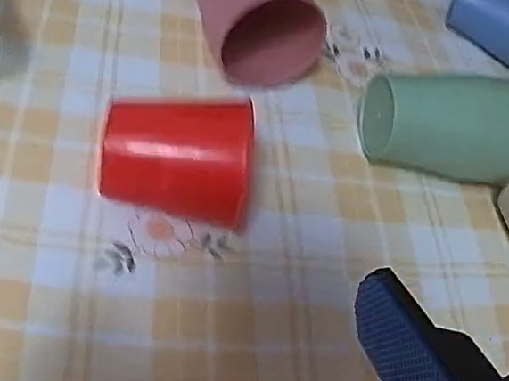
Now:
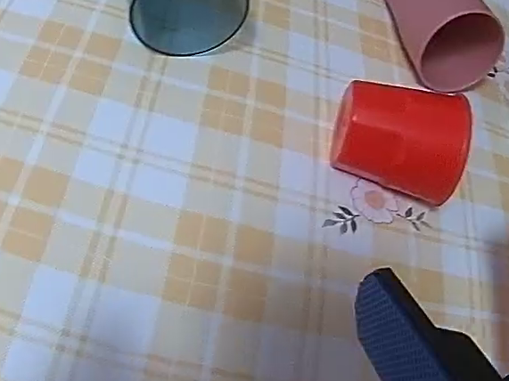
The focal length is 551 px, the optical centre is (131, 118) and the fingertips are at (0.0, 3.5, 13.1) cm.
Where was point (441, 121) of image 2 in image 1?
[213, 134]
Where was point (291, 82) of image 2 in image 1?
[67, 106]
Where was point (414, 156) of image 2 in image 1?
[181, 178]
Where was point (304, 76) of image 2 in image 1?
[83, 96]
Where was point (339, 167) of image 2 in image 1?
[110, 198]
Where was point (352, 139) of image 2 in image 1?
[106, 168]
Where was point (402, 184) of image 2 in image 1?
[184, 209]
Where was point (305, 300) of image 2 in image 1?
[68, 355]
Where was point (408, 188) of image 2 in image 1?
[193, 212]
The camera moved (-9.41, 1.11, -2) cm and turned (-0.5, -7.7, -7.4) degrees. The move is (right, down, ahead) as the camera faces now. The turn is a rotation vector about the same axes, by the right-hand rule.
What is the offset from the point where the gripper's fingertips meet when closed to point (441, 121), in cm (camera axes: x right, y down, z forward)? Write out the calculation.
Same point in image 1: (213, 134)
Lens distortion: too large to triangulate
Estimated depth ≈ 25.3 cm
Right of the camera ≈ 16.1 cm
Down from the camera ≈ 0.2 cm
From the fingertips = (right, down, depth) - fingertips = (16.1, 0.2, 25.3) - (0.0, 3.5, 13.1) = (16.1, -3.3, 12.2) cm
Between the fingers? no
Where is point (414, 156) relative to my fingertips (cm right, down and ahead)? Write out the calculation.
Same point in image 1: (181, 178)
Lens distortion: too large to triangulate
Estimated depth ≈ 25.7 cm
Right of the camera ≈ 14.6 cm
Down from the camera ≈ 2.0 cm
From the fingertips = (right, down, depth) - fingertips = (14.6, 2.0, 25.7) - (0.0, 3.5, 13.1) = (14.6, -1.5, 12.6) cm
Between the fingers? no
